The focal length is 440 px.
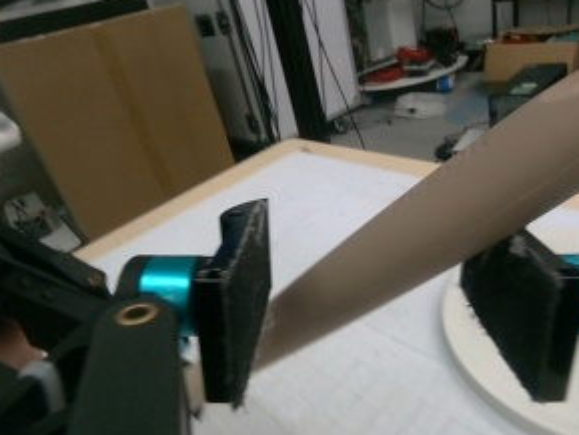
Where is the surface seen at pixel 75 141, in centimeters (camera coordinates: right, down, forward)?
(-75.3, -27.0, 159.4)

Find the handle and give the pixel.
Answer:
(517, 165)

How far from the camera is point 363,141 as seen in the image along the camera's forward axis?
7.901ft

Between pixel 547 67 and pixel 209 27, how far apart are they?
1.534 metres

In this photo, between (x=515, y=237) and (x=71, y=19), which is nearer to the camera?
(x=515, y=237)

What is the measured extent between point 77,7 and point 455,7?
8.108 ft

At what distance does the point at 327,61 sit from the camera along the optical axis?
7.747 ft

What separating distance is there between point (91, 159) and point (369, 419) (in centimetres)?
159.4

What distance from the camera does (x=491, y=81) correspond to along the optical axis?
94.67 inches

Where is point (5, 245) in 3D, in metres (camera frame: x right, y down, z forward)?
(-0.114, 0.011, 0.184)

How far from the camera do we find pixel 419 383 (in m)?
0.291

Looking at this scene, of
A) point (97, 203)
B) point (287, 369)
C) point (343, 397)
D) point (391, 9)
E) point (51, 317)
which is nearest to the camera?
point (51, 317)

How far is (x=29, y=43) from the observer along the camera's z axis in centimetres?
146.8

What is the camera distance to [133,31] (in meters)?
1.645

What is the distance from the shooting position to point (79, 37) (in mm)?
1541

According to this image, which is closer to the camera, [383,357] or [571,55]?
[383,357]

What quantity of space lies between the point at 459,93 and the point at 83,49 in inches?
83.99

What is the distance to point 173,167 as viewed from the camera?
1.838 metres
